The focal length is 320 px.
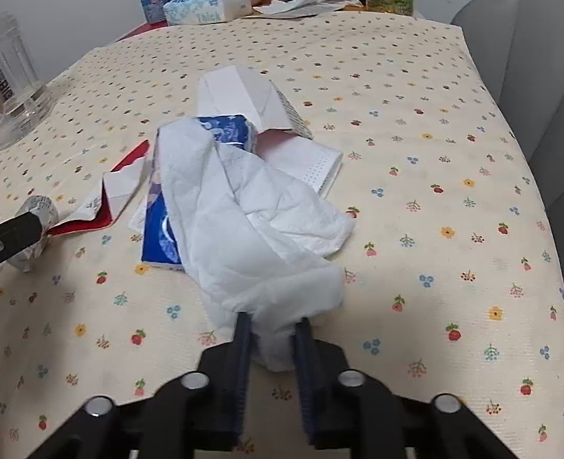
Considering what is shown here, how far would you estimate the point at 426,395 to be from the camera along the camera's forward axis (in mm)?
104

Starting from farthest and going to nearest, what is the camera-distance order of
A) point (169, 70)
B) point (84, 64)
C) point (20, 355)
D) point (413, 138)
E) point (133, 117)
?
point (84, 64) > point (169, 70) > point (133, 117) > point (413, 138) > point (20, 355)

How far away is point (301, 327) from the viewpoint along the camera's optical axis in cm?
10.4

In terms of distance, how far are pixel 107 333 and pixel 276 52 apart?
33.0cm

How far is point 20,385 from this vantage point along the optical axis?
0.367 ft

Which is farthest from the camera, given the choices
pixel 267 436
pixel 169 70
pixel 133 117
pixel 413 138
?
pixel 169 70

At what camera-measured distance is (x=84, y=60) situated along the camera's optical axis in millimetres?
480

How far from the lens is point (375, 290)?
0.14m

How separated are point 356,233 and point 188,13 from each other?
1.696ft

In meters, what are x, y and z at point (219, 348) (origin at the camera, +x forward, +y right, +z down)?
(0.093, -0.019, 0.037)

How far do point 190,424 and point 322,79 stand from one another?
0.930 ft

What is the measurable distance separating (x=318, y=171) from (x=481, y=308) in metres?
0.11

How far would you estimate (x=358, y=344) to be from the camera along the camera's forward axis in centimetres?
12.2

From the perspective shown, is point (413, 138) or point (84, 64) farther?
point (84, 64)

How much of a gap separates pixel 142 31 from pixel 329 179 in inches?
25.81

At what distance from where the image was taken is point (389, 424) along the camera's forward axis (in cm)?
5.8

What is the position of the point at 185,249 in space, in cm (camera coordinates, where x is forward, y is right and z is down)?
(12.3, -3.9, 0.8)

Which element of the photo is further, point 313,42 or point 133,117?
point 313,42

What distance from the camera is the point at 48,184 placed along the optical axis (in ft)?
0.72

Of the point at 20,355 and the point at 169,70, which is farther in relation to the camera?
the point at 169,70

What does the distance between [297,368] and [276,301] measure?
0.03m

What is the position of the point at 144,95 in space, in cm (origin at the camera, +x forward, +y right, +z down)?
(29.4, -14.3, -14.2)

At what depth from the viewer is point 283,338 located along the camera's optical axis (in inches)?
4.34
